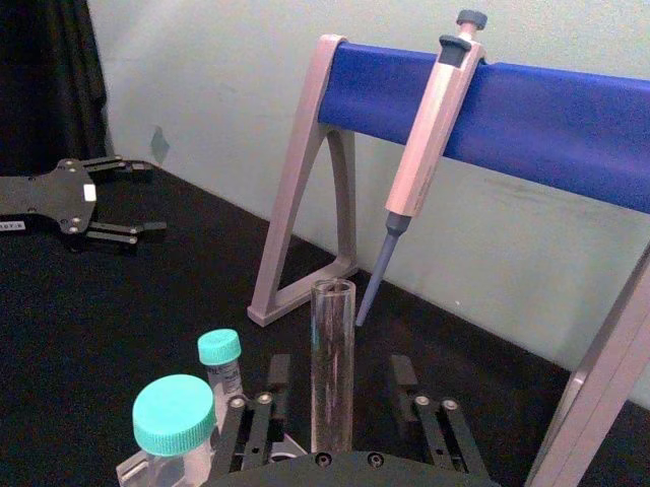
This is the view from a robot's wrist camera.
Q1. Point to a test tube.
A1. (x=333, y=345)

